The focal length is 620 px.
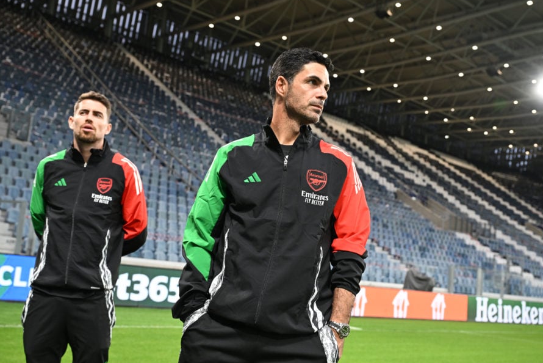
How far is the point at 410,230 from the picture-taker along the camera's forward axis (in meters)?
27.1

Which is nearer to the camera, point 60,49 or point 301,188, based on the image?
point 301,188

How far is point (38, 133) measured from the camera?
17.3 meters

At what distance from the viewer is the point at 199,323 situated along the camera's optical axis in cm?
226

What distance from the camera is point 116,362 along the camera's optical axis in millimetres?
6519

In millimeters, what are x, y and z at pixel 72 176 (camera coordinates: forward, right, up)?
(3500, -1114, 26)

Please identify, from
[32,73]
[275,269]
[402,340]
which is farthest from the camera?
[32,73]

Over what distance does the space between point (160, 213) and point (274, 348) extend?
1506cm

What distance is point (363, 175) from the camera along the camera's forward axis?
30.2 metres

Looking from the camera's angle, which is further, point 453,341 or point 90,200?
point 453,341

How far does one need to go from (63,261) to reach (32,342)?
0.43 m

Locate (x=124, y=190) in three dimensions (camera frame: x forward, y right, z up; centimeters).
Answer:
(360, -85, -5)

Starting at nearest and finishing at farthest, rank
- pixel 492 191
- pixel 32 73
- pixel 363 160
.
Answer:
1. pixel 32 73
2. pixel 363 160
3. pixel 492 191

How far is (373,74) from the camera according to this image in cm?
3262

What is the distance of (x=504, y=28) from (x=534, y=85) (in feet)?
23.4

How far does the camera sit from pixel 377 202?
27906 mm

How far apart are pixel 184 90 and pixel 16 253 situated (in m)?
16.9

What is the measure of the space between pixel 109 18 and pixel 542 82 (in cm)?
1897

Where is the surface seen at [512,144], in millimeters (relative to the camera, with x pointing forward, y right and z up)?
(44093, 17131, 2620)

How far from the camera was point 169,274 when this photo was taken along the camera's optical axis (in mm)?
13005

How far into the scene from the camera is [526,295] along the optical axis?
70.6 feet

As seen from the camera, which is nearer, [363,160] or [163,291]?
[163,291]

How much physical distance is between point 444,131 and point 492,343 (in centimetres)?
3115
